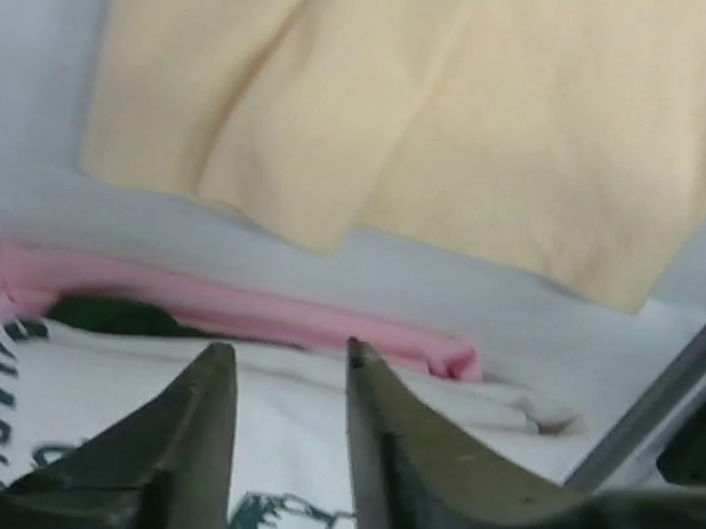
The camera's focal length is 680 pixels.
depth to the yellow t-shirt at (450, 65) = 8.6 in
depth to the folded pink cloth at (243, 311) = 10.0 in
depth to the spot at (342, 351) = 10.2 in
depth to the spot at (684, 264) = 10.9 in
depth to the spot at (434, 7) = 8.2 in
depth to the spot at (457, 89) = 8.8 in
